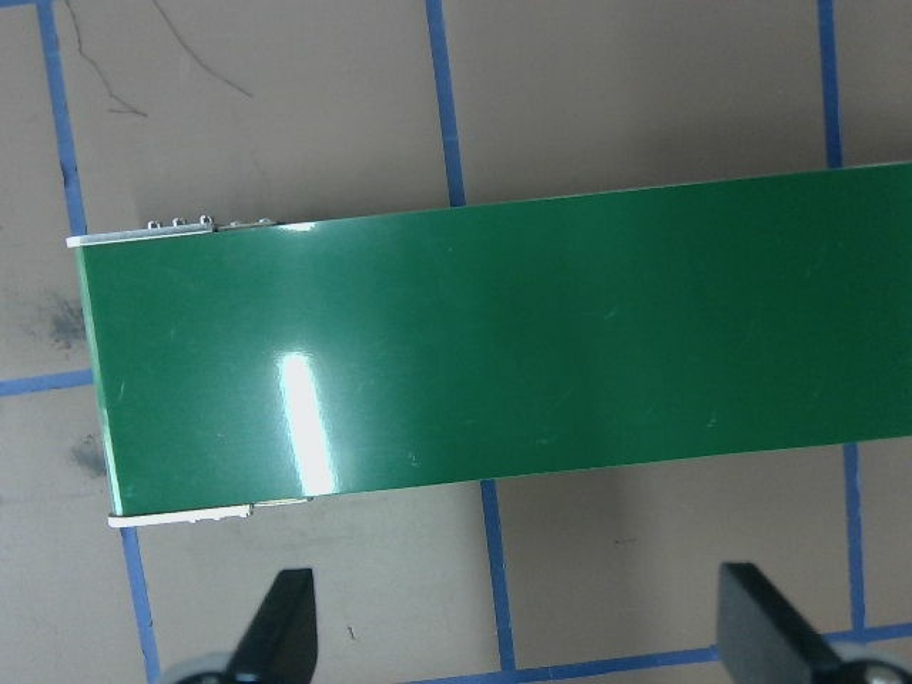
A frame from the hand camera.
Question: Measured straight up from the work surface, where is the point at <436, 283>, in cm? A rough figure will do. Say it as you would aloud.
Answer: seven centimetres

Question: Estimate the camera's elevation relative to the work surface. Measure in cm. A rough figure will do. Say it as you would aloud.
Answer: forty-three centimetres

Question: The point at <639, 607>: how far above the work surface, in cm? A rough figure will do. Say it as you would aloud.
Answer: zero centimetres

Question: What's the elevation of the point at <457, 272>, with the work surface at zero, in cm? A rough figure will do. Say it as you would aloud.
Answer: seven centimetres

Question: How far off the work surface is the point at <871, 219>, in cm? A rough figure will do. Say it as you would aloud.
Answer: seven centimetres

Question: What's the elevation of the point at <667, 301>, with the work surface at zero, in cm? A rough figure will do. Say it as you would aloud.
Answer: seven centimetres

